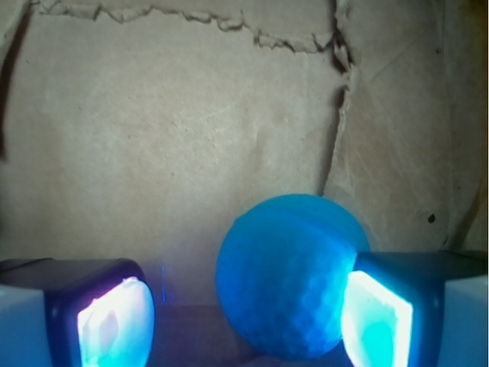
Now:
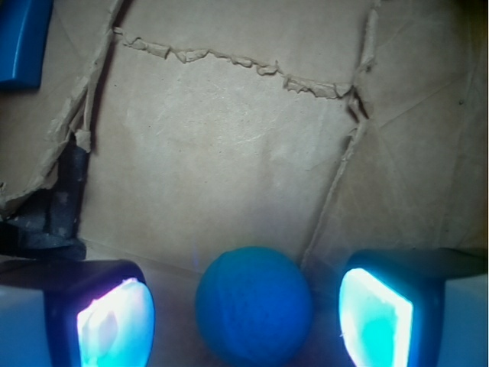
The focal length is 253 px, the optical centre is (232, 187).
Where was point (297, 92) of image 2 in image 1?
[271, 47]
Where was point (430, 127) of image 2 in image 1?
[417, 77]
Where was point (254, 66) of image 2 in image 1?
[213, 20]
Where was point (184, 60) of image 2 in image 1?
[121, 20]
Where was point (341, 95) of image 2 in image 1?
[322, 47]
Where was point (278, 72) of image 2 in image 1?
[244, 26]
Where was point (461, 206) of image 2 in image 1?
[466, 157]
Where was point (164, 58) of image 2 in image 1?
[93, 20]
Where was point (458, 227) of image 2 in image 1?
[468, 181]
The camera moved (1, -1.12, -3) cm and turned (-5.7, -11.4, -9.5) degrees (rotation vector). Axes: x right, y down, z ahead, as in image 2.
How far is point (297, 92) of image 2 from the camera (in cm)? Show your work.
In image 1: (271, 47)
Lens distortion: small
Without the rotation = (271, 47) rotated by (5.7, 11.4, 9.5) degrees = (358, 16)
Parallax in y = 16 − 92 = -76 px
Pixels from centre = 16 − 187 = -171 px
Depth = (focal length × move down − pixels from centre × move ahead) / parallax = (253 × (-1.12) − (-171) × (-3)) / (-76) = (-283.36 − 513) / (-76) = -796.36 / (-76) = 10.5 cm
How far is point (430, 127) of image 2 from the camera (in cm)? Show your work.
In image 1: (417, 77)
Lens distortion: too large to triangulate
Depth by eye ≈ 10.0 cm
